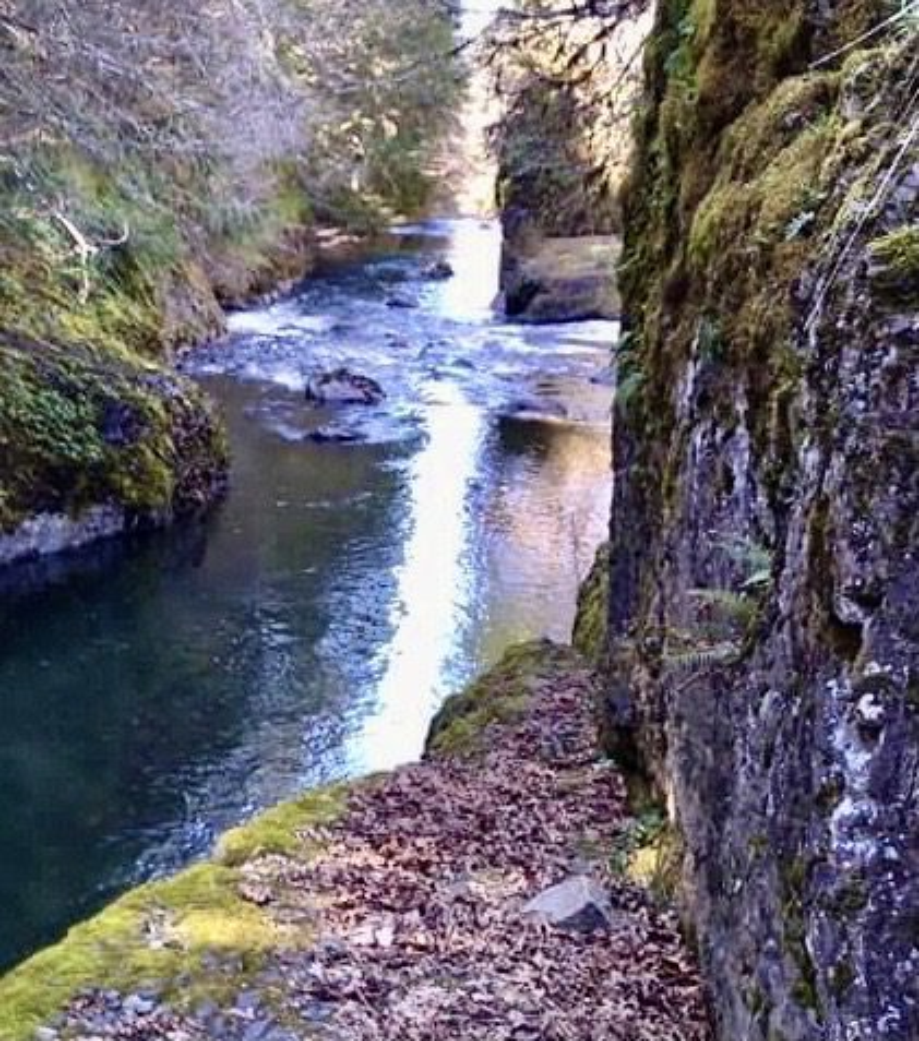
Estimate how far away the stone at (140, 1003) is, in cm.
426.2
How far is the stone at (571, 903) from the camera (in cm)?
462.1
